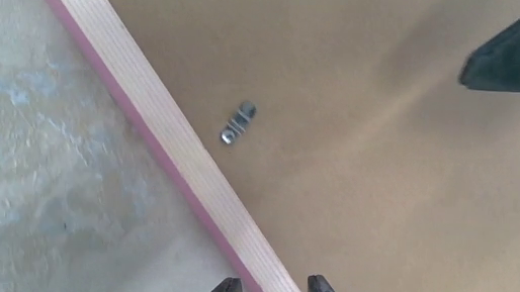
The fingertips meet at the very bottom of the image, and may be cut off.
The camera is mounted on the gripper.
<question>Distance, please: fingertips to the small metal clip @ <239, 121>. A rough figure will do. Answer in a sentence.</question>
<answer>The straight-line distance between the gripper tips and the small metal clip @ <239, 121> is 9 cm.</answer>
